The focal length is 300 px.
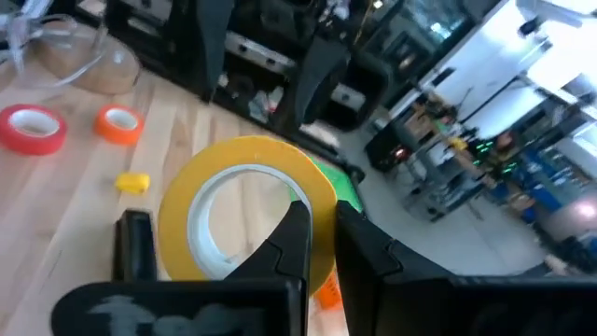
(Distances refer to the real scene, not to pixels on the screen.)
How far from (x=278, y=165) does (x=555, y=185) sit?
19.251 feet

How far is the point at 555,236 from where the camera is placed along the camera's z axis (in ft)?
14.482

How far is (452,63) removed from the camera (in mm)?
4642

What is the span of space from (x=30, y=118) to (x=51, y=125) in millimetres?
21

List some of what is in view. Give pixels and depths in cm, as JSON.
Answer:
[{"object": "yellow tape roll", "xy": [244, 217], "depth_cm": 50.3}]

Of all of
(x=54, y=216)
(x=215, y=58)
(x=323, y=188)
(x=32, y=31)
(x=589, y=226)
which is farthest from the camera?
(x=589, y=226)

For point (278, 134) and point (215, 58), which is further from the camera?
point (278, 134)

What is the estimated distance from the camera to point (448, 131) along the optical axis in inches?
141.28

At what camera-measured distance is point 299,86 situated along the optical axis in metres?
0.161

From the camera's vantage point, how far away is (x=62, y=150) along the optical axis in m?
0.375

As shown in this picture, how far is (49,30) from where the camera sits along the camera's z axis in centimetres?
45.0

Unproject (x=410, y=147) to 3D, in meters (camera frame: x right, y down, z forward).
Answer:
(1.365, -0.225, 3.638)

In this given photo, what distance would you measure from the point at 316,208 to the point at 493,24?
5.585 meters

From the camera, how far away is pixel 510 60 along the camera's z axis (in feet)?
14.322

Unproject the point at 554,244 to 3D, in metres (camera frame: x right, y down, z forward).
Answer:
(3.780, 1.136, 4.410)

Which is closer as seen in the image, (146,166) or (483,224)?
(146,166)

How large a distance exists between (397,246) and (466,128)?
14.066 ft

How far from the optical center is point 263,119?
0.748 meters
